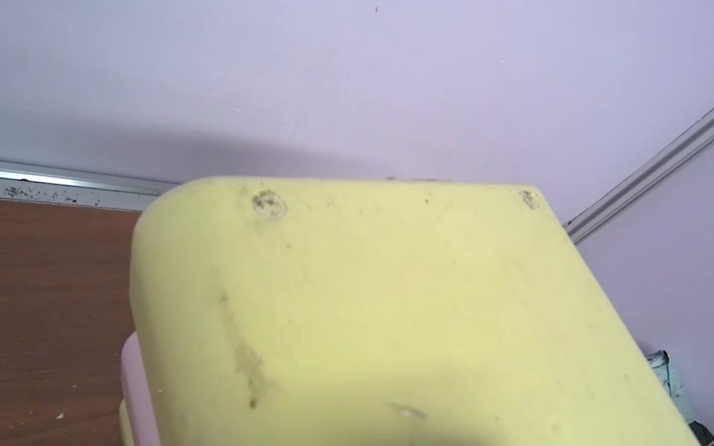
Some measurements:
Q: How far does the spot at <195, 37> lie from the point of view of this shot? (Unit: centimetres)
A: That's 31.2 cm.
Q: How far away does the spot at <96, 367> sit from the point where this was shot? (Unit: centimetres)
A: It's about 27.0 cm away.
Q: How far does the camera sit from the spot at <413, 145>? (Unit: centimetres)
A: Its depth is about 46.7 cm.
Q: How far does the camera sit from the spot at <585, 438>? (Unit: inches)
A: Close to 4.6 in.
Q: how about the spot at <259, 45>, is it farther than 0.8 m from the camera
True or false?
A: False.
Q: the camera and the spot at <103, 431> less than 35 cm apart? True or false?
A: True.
